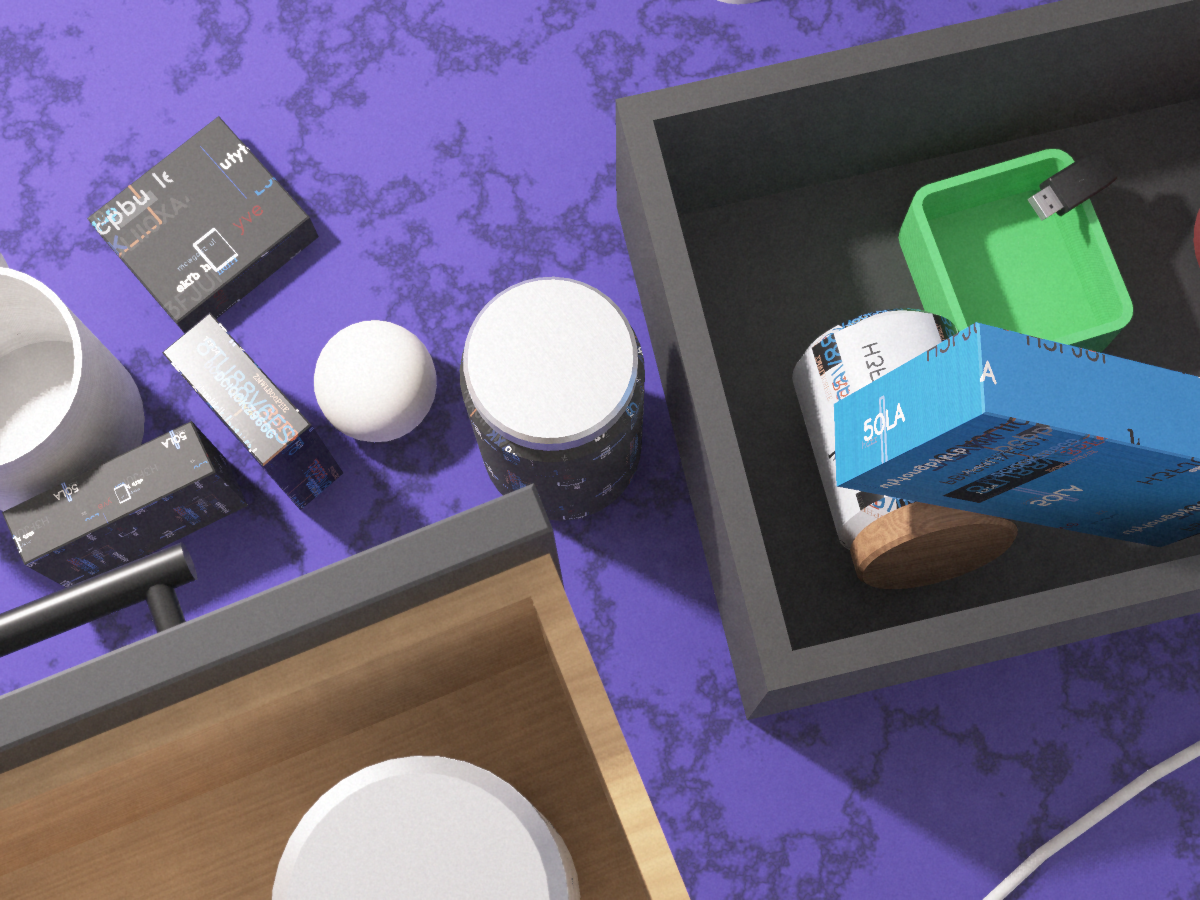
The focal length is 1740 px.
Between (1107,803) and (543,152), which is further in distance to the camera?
(543,152)

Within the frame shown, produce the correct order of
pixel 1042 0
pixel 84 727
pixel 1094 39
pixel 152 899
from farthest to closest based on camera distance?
pixel 1042 0
pixel 1094 39
pixel 152 899
pixel 84 727

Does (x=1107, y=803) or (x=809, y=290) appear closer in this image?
(x=1107, y=803)

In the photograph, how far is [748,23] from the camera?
34.85 inches

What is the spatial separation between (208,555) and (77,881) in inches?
12.94

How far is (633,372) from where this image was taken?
0.69 m

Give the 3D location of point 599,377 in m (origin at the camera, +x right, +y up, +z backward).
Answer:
(0.000, 0.029, -0.693)

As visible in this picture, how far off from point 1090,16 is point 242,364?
0.40 metres

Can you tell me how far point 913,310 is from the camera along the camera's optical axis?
2.526 ft

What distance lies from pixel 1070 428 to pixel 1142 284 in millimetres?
240

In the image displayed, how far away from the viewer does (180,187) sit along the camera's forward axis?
838 mm

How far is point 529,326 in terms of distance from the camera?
0.70 meters

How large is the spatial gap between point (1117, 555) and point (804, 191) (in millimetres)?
231

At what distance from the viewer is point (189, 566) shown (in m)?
0.46

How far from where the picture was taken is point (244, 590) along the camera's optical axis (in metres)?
0.82

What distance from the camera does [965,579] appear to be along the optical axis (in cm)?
81.1

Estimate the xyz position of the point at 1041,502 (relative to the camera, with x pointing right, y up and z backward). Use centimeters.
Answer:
(18.1, -2.2, -71.2)
